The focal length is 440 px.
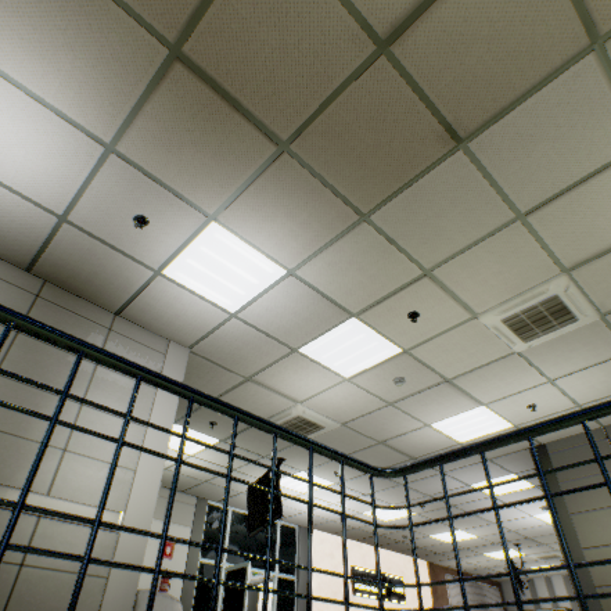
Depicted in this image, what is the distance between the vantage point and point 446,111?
338 centimetres

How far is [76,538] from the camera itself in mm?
3874

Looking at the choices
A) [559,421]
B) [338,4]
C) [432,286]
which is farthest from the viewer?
[432,286]

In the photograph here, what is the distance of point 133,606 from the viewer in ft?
12.9

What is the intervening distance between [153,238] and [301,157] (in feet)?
5.60

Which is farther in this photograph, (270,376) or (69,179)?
(270,376)

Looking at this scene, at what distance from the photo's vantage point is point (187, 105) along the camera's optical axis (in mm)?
3374

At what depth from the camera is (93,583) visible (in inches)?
149

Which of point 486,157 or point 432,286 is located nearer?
point 486,157

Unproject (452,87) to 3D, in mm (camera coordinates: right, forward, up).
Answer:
(1052, 3257, 1556)

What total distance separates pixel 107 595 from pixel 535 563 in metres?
16.1

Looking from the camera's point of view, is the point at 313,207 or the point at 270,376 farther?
the point at 270,376

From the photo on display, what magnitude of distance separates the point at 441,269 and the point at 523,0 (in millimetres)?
2333

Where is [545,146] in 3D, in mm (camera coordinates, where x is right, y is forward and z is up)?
(1894, 3581, 1253)

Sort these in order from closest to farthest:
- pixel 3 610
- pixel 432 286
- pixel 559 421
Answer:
pixel 559 421, pixel 3 610, pixel 432 286

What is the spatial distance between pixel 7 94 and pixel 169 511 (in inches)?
132

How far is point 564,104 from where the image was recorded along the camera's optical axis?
10.9 feet

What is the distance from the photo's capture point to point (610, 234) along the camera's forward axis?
4.24 m

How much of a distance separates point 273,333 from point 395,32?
3.42 metres

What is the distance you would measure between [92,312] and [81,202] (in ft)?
4.88

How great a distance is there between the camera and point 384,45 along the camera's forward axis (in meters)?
3.06

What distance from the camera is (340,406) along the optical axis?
270 inches

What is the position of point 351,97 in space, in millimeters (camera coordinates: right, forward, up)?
(332, 3315, 1518)
